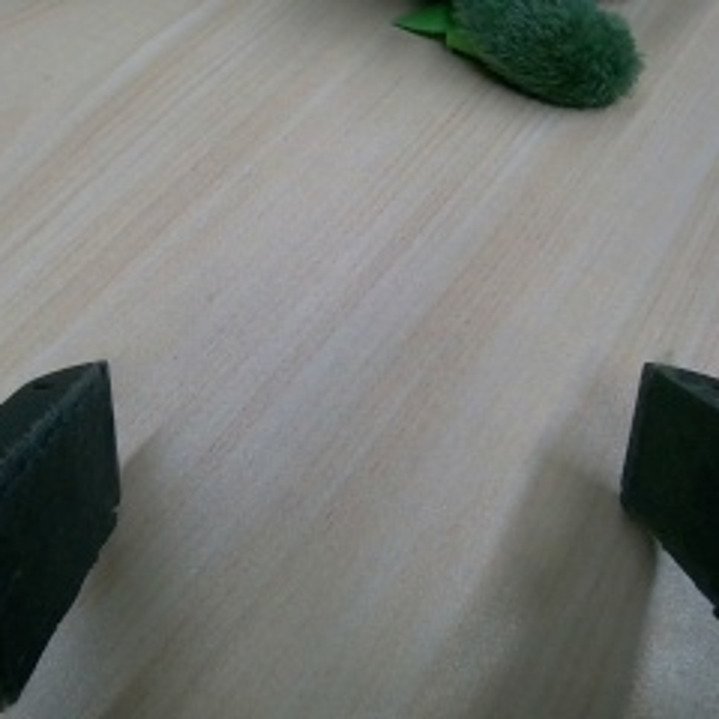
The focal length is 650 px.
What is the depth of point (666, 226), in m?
0.130
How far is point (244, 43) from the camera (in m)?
0.155
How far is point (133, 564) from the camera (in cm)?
9.9
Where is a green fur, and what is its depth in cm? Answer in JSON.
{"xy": [555, 46], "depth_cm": 13.3}
